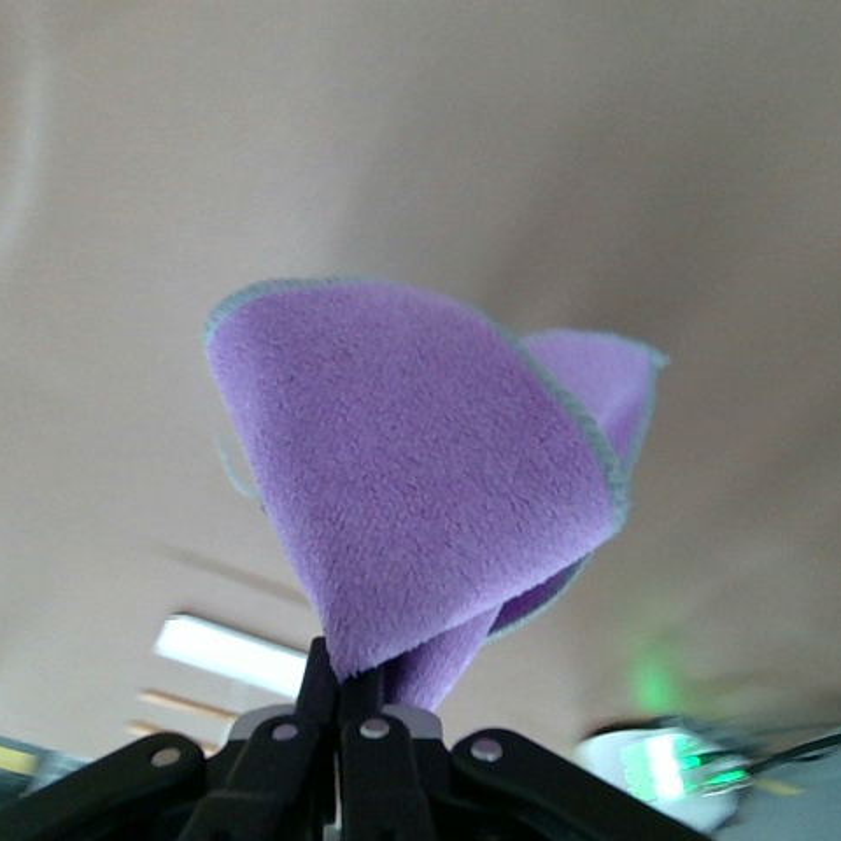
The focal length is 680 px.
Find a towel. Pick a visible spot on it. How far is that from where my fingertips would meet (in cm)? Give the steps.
Where the fingertips would meet: at (348, 670), depth ≈ 16.4 cm
Towel: at (442, 459), depth ≈ 14.9 cm
Ahead = object depth - fingertip depth = 14.9 - 16.4 = -1.5 cm
Right of the fingertips ≈ 2.2 cm
Down from the fingertips ≈ -5.2 cm
Distance = √(ahead² + right² + down²) = √((-1.5)² + 2.2² + (-5.2)²) = 5.8 cm
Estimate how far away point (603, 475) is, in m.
0.15
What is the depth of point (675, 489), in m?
0.58
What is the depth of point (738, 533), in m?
0.60
